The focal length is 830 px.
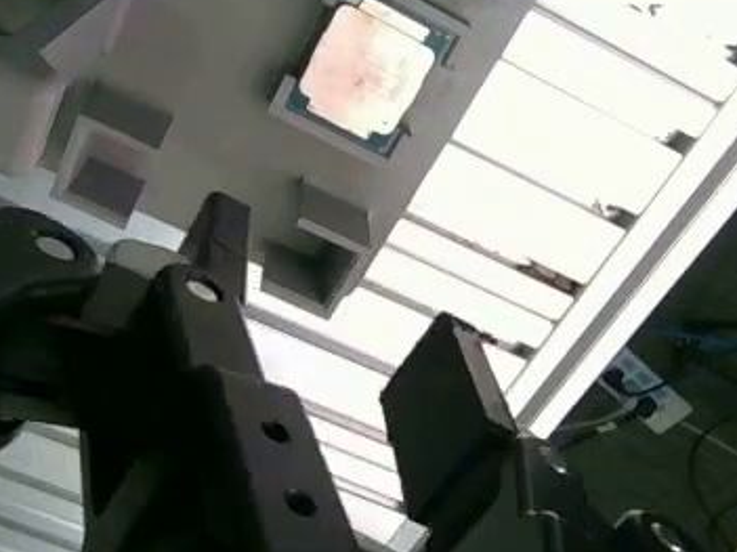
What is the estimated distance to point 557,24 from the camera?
348mm

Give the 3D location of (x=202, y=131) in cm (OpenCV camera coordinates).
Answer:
(-7.1, -6.1, 35.1)

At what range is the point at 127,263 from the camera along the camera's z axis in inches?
4.42

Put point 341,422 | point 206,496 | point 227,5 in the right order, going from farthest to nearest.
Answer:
point 341,422, point 227,5, point 206,496

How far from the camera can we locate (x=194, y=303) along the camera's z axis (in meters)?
0.105

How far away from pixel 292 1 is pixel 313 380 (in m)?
0.185

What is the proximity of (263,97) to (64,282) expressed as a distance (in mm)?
258

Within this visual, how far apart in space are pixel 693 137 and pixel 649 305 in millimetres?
81

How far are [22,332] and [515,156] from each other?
0.986 feet

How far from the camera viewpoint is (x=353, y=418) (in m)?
0.435

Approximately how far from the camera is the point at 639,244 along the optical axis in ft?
1.298

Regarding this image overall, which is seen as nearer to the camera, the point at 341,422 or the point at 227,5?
the point at 227,5

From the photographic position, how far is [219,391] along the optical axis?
0.086 m

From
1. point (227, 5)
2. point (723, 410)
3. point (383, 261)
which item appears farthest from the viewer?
point (723, 410)

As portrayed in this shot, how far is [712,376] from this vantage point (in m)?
1.395

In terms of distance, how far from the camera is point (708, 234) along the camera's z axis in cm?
39.3

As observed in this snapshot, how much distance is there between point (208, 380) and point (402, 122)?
10.82 inches

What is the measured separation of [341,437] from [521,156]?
17.3 centimetres

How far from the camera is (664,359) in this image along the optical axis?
1.376m

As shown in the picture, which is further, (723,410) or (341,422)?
(723,410)

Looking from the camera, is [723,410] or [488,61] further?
[723,410]

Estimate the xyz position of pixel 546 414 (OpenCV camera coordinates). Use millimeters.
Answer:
(91, 72, 437)

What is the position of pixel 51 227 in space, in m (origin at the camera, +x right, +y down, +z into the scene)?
(-0.042, -0.006, 0.107)
